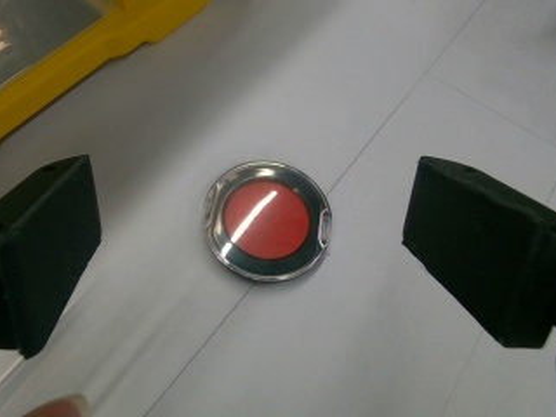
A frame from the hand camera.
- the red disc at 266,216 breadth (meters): 0.04
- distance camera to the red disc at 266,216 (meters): 0.18
